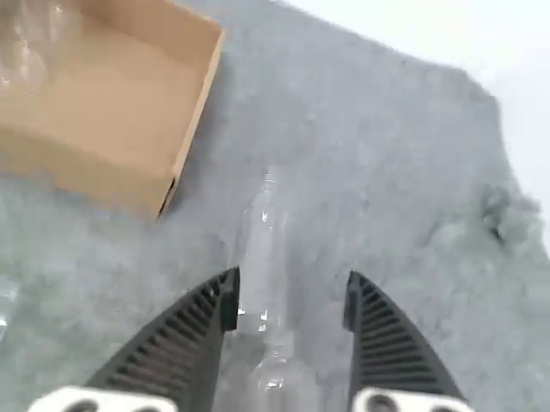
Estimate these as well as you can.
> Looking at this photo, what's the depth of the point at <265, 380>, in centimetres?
23.8 centimetres.
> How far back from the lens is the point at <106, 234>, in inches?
9.4 inches.
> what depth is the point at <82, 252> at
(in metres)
0.230 metres.
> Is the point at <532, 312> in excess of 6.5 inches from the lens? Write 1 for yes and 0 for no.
1
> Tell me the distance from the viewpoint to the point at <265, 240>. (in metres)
0.280 metres.
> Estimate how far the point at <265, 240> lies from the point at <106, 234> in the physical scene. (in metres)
0.104 metres.
